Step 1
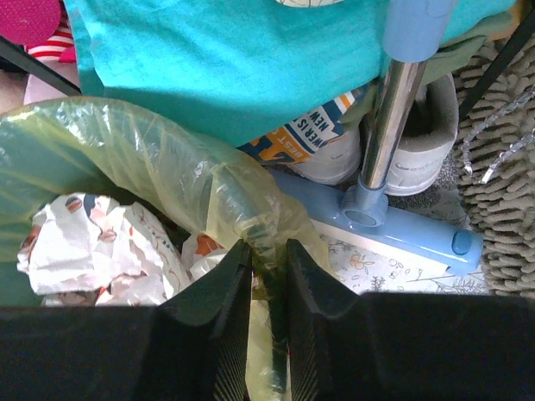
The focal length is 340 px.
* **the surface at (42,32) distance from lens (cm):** 38
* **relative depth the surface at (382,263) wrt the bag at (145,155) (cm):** 20
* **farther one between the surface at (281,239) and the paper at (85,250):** paper at (85,250)
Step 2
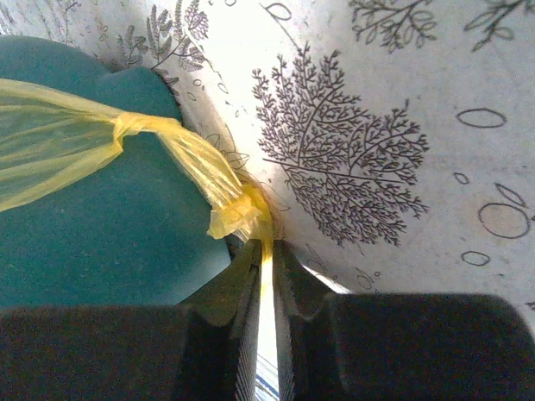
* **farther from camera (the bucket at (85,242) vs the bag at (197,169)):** bag
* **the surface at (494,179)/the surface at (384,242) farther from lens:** surface at (384,242)
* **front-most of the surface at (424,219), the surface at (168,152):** surface at (424,219)
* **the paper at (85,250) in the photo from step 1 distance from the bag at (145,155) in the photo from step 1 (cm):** 7
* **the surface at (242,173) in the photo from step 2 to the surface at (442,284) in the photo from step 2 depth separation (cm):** 5
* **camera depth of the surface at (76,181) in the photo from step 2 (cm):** 11
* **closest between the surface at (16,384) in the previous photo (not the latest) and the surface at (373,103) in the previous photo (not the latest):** surface at (16,384) in the previous photo (not the latest)
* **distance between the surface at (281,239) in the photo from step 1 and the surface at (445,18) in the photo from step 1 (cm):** 10
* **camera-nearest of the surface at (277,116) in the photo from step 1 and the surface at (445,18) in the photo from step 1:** surface at (445,18) in the photo from step 1
